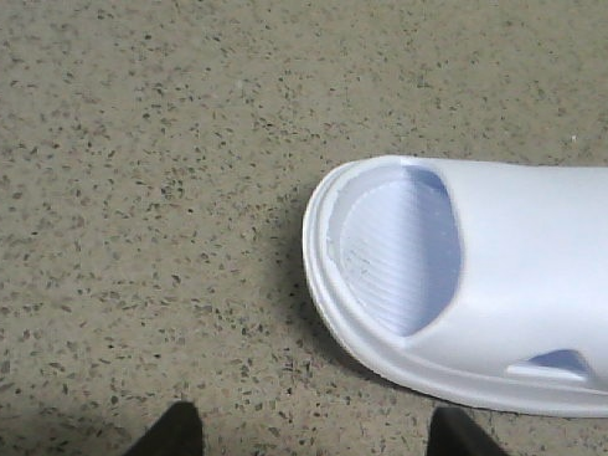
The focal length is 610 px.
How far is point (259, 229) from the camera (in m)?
0.227
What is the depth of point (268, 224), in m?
0.230
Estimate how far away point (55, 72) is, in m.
0.227
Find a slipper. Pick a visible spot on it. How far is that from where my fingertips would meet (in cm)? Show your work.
Where the fingertips would meet: at (318, 447), depth: about 11.6 cm
Slipper: at (500, 286), depth: about 19.5 cm
Forward = object depth - fingertip depth = 19.5 - 11.6 = 7.9 cm
Right of the fingertips: about 5.8 cm
Down from the fingertips: about -2.9 cm
Total distance = sqrt(forward^2 + right^2 + down^2) = sqrt(7.9^2 + 5.8^2 + (-2.9)^2) = 10.2 cm
